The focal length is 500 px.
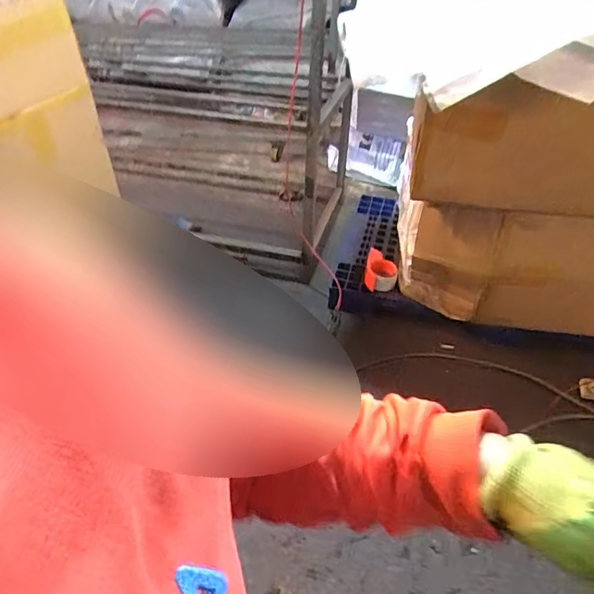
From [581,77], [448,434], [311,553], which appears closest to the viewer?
[448,434]

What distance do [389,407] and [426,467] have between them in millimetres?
47

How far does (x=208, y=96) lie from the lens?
70.03 inches

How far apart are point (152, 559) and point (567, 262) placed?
1.28 m

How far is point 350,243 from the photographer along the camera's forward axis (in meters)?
2.01

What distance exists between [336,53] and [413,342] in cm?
161.8

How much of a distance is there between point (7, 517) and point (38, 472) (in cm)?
1.5

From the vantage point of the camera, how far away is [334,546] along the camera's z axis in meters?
1.02

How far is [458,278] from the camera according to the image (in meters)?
1.39

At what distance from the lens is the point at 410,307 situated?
1.50 m

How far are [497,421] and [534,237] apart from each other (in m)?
1.02

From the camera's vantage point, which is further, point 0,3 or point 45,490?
point 0,3

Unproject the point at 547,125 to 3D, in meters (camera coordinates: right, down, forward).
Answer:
(0.487, -0.334, 0.976)

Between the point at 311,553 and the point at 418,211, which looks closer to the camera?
the point at 311,553

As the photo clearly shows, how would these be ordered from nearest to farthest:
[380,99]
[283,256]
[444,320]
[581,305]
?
[581,305] < [444,320] < [283,256] < [380,99]

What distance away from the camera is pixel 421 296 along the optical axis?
148.3 centimetres

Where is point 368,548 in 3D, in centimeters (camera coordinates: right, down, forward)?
(14.4, 50.8, 101.5)

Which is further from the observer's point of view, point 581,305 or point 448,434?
point 581,305

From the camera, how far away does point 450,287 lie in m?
1.42

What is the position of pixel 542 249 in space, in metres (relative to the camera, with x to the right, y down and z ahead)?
(0.601, -0.118, 1.229)

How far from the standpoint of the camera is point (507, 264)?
51.03 inches

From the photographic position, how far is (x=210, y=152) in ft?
7.76

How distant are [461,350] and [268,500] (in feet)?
4.04
